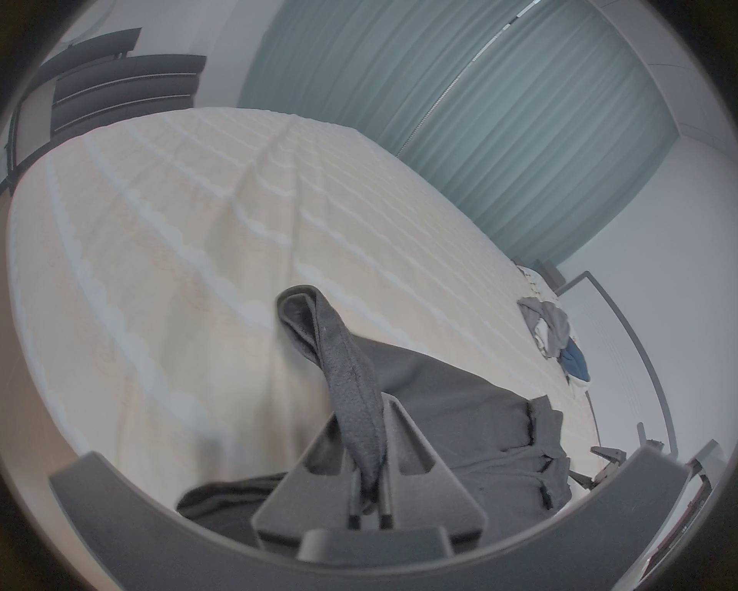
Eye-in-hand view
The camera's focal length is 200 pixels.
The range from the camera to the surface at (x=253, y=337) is 12 centimetres.
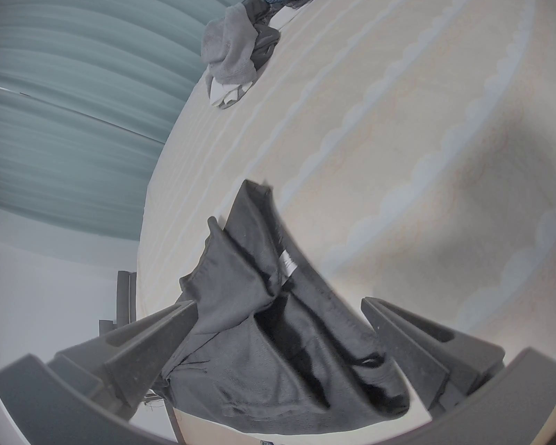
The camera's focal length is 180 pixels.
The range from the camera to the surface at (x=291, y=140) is 18 centimetres.
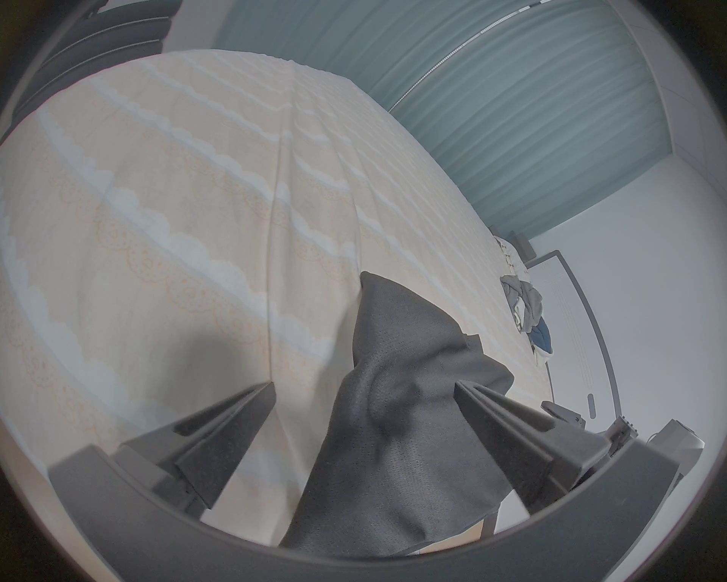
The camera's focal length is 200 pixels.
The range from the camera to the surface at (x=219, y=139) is 12 centimetres.
